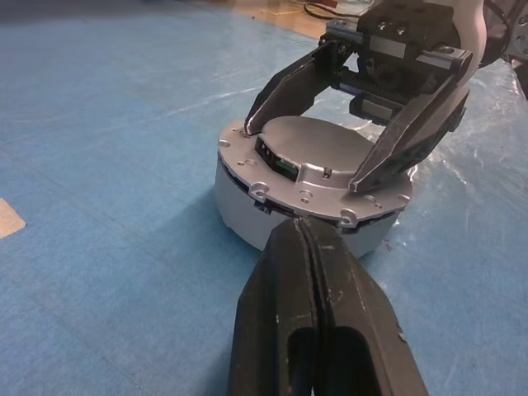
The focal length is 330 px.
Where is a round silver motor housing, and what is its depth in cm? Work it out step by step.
Pixel: (289, 171)
Endpoints: (216, 178), (411, 193)
Size in pixels = sqrt((411 - 216)^2 + (193 - 178)^2) = 196 px
Real size ≈ 8.7 cm
Depth = focal length * real size / size in pixels = 330 * 8.7 / 196 = 14.6 cm
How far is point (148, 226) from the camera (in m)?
0.156
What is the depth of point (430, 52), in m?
0.146
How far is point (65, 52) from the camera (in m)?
0.324
